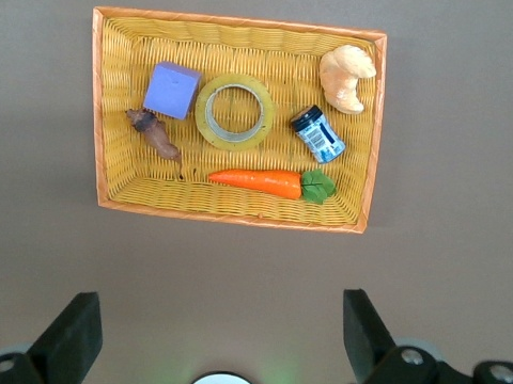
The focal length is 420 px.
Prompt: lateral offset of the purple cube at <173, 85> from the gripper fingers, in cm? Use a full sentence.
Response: Taken left-right from the claw, the purple cube at <173, 85> is located 8.9 centimetres left.

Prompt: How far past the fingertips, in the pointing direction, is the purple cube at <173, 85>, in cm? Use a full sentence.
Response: The approach depth from the fingertips to the purple cube at <173, 85> is about 41.0 centimetres.

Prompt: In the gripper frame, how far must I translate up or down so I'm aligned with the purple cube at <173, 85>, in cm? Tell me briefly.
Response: Shift 9.6 centimetres up.

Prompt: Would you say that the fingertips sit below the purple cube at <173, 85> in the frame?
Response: Yes.

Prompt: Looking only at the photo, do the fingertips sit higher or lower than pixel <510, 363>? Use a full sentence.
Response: The fingertips are higher in the photo.

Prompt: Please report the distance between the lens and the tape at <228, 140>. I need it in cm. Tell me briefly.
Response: The depth at the tape at <228, 140> is 59.9 centimetres.

